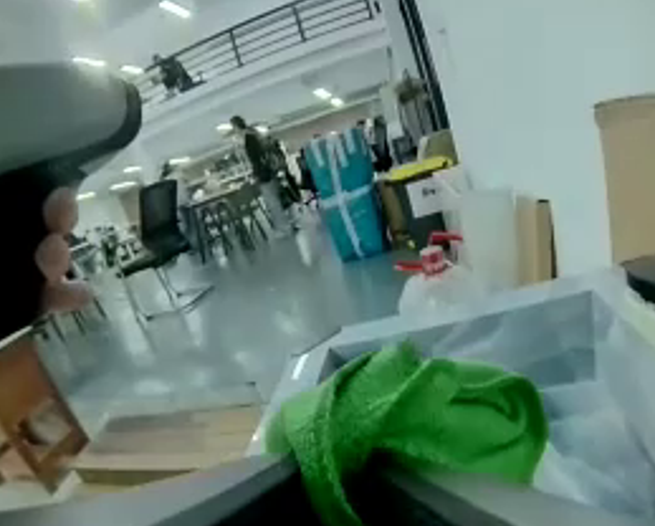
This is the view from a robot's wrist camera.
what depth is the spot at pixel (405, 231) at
~8.0 feet
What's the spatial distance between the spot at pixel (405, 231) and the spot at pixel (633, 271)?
~7.4 feet
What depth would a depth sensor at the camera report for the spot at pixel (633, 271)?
~0.7 feet
